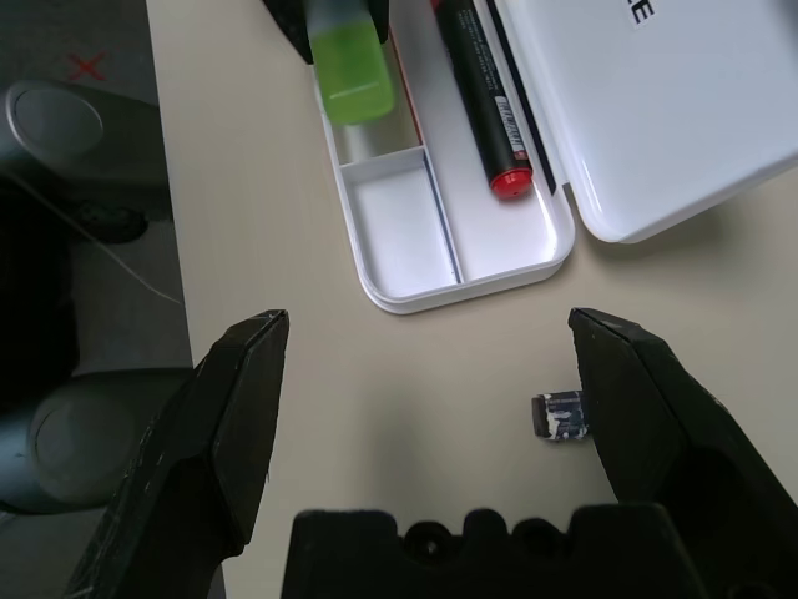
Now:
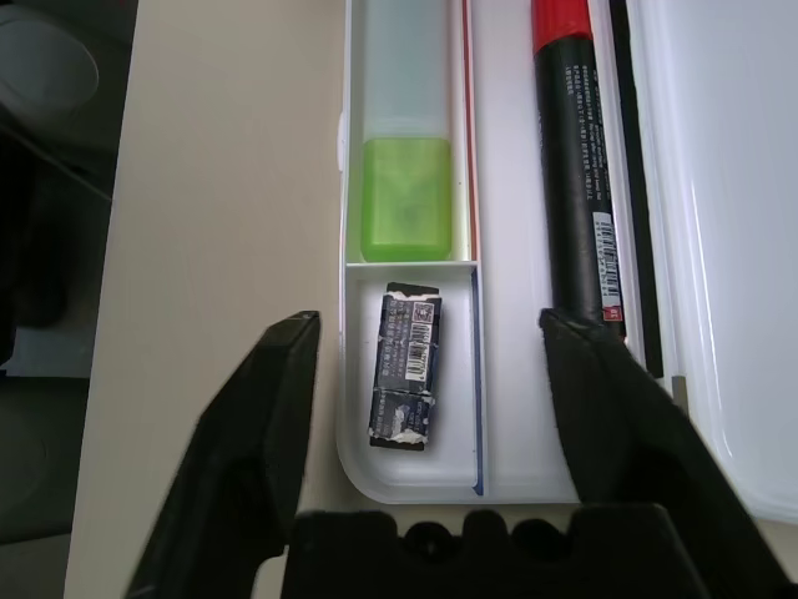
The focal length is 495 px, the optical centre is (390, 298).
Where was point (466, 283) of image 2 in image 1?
[422, 167]
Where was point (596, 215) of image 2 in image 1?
[497, 98]
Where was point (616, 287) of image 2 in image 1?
[519, 139]
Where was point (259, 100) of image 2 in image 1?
[254, 82]
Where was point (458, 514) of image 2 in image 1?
[452, 316]
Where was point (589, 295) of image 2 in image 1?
[502, 148]
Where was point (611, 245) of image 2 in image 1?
[510, 114]
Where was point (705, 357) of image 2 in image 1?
[584, 168]
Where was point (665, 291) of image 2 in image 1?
[552, 137]
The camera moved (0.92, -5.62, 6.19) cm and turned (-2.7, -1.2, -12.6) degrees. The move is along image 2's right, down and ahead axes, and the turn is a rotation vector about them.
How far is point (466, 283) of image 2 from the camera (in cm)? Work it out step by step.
Match in image 1: (422, 167)
Lens distortion: small
Corrected for the turn = (422, 167) rotated by (2.7, 1.2, 12.6) degrees = (464, 153)
Disparity in y = 153 - 283 = -130 px
Pixels from centre = 153 - 298 = -145 px
Depth = (focal length · move down - pixels from centre · move ahead) / disparity = (495 · (-5.62) - (-145) · 6.19) / (-130) = (-2781.9 - (-897.55)) / (-130) = -1884.35 / (-130) = 14.5 cm
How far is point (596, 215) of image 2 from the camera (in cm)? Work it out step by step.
Match in image 1: (497, 98)
Lens distortion: small
Corrected for the turn = (497, 98) rotated by (2.7, 1.2, 12.6) degrees = (555, 100)
Disparity in y = 100 - 215 = -115 px
Pixels from centre = 100 - 298 = -198 px
Depth = (focal length · move down - pixels from centre · move ahead) / disparity = (495 · (-5.62) - (-198) · 6.19) / (-115) = (-2781.9 - (-1225.62)) / (-115) = -1556.28 / (-115) = 13.5 cm
